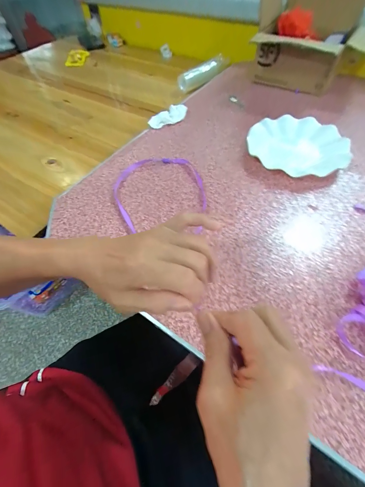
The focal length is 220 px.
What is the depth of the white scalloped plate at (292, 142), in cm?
44.9
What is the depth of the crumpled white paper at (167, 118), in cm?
54.0
